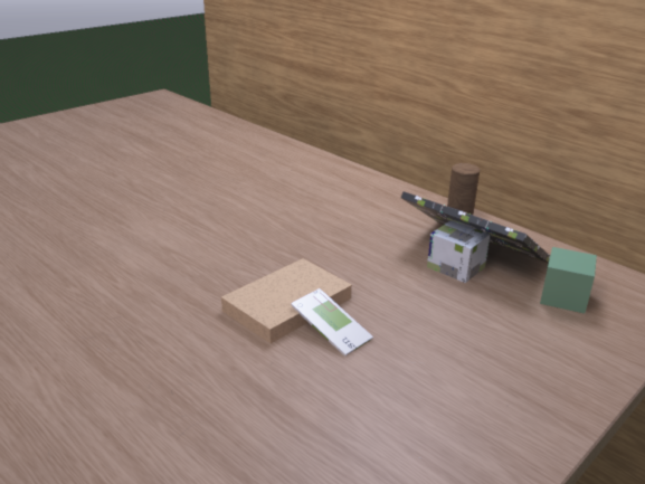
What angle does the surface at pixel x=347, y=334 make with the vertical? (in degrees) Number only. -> 75
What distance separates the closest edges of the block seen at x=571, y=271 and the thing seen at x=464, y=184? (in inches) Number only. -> 6.7
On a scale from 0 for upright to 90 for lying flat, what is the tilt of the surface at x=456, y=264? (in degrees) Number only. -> 0
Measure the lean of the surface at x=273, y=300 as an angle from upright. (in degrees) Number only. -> 90
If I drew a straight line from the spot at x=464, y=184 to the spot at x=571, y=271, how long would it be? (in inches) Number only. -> 9.0
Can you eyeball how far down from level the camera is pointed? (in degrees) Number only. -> 29
